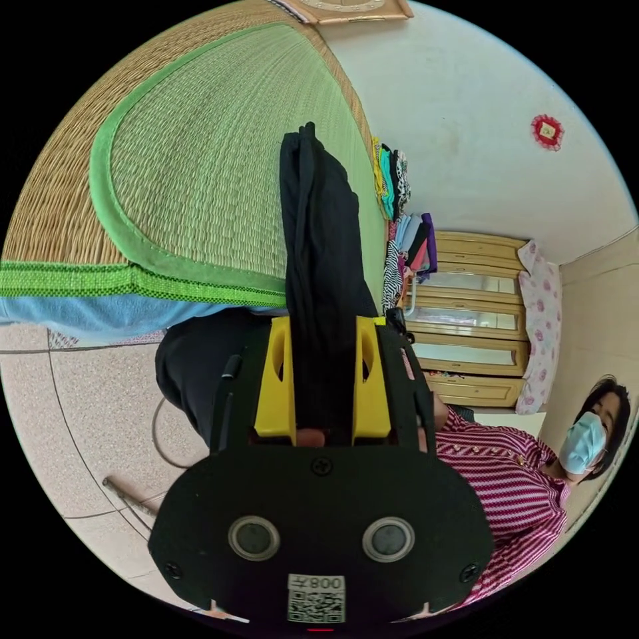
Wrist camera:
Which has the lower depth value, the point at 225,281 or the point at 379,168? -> The point at 225,281.
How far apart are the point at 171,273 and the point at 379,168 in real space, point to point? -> 1241 mm.
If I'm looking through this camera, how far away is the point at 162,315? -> 135 mm.
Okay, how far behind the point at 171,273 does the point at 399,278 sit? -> 1336 mm.
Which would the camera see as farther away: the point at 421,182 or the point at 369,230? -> The point at 421,182.
